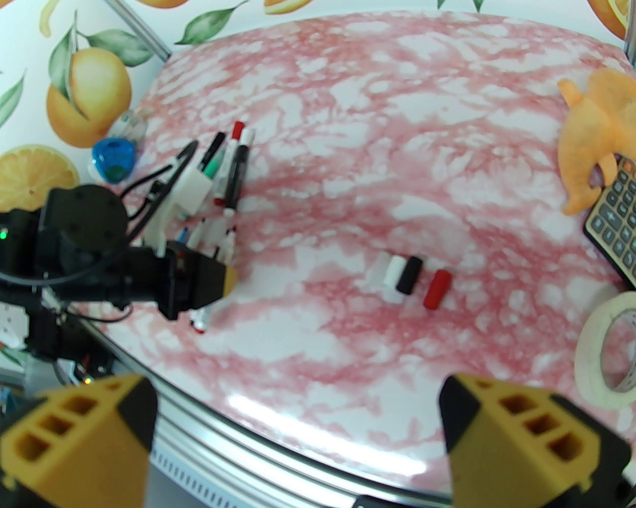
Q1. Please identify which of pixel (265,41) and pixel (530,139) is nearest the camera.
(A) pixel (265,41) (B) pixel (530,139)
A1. (B)

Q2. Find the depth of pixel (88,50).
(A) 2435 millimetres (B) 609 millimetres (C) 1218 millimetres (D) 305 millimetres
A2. (B)

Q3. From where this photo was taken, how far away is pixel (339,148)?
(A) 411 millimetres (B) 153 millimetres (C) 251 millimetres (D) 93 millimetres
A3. (A)

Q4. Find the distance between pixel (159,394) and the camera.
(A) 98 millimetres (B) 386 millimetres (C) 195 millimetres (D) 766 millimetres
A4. (B)

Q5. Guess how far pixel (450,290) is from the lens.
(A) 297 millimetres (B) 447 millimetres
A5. (A)

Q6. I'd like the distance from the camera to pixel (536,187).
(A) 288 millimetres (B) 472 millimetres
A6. (A)

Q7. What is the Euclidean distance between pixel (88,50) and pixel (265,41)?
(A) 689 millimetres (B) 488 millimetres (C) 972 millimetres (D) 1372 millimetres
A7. (B)

